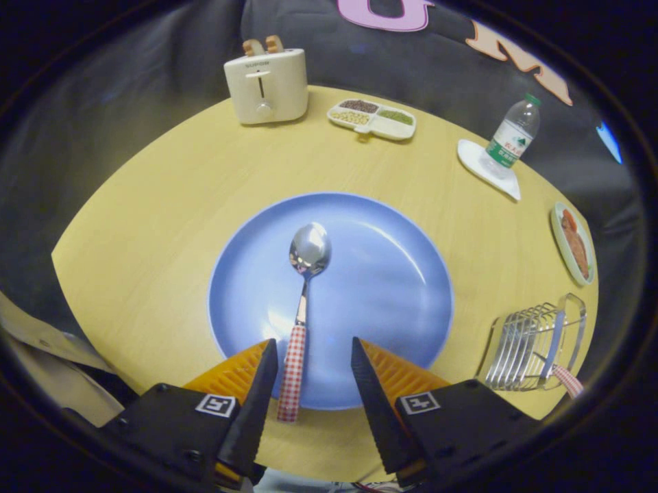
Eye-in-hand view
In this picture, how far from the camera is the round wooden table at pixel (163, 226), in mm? It's roughly 231 millimetres from the lens.
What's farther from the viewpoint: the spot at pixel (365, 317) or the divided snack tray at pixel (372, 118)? The farther one is the divided snack tray at pixel (372, 118).
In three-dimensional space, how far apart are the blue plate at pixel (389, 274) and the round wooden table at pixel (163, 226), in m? About 0.277 metres apart.
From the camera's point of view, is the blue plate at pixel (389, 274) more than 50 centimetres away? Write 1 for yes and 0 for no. 0
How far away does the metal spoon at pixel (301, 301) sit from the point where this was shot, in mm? 181 millimetres.
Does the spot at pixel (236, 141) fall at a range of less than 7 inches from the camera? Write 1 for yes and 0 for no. 0
